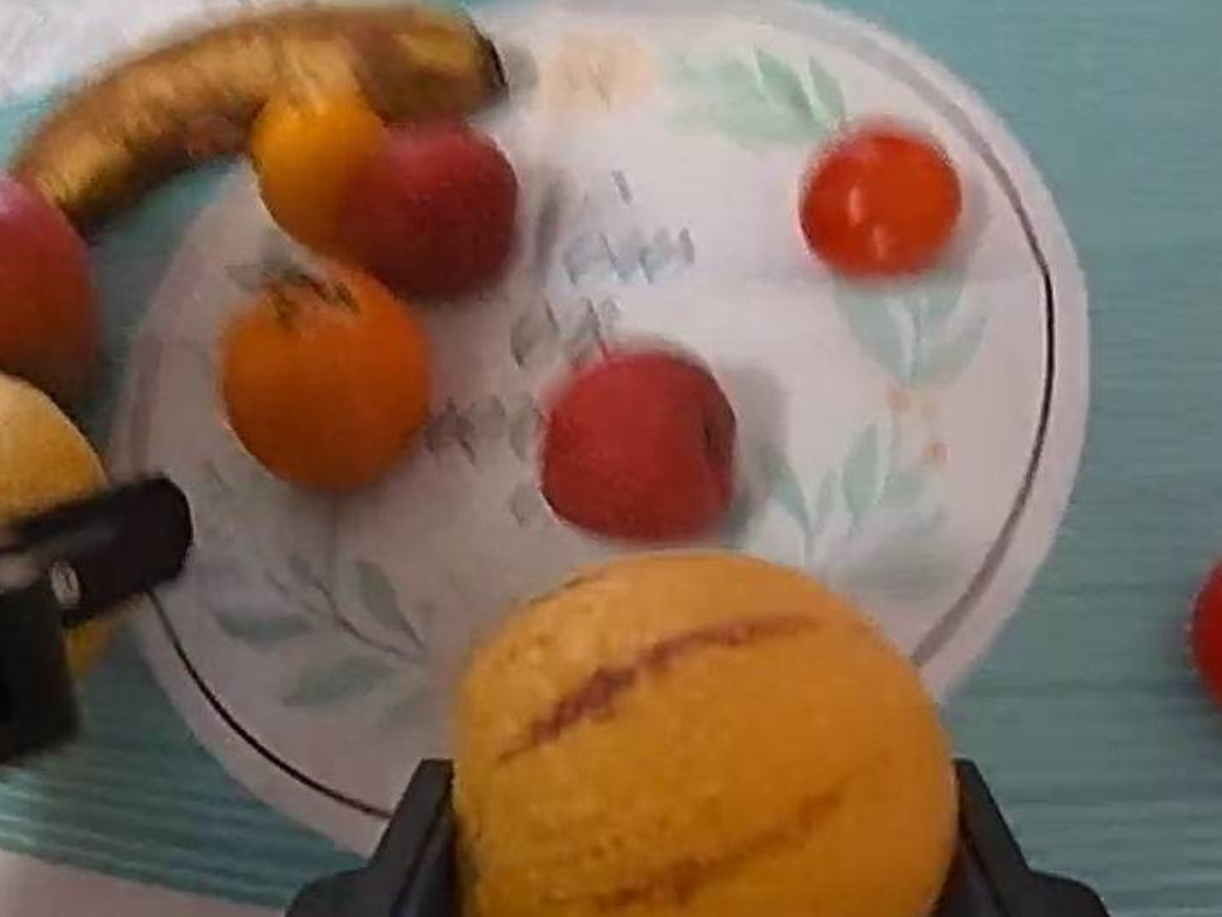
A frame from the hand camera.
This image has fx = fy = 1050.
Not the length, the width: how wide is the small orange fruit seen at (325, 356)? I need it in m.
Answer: It's about 0.037 metres across.
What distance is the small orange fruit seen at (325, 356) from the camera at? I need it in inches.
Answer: Estimated at 6.6 inches.
